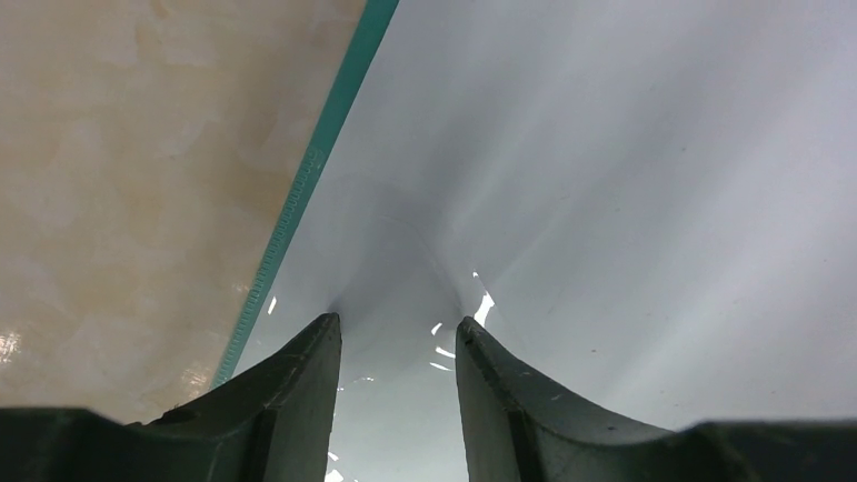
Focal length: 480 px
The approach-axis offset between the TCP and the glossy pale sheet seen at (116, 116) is 0.03 metres.
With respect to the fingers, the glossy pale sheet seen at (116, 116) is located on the left.
